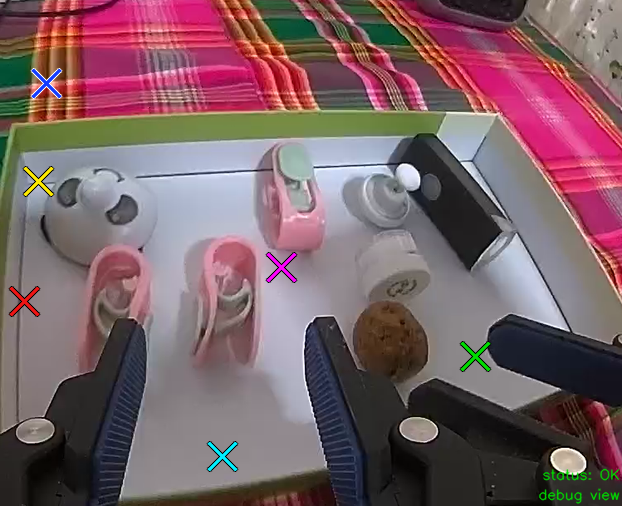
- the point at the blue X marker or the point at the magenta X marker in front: the point at the magenta X marker
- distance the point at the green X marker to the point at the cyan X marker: 109mm
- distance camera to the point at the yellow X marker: 196mm
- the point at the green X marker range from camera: 203mm
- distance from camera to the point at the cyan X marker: 155mm
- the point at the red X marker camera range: 165mm
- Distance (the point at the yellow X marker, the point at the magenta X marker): 111mm
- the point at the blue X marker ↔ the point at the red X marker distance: 141mm
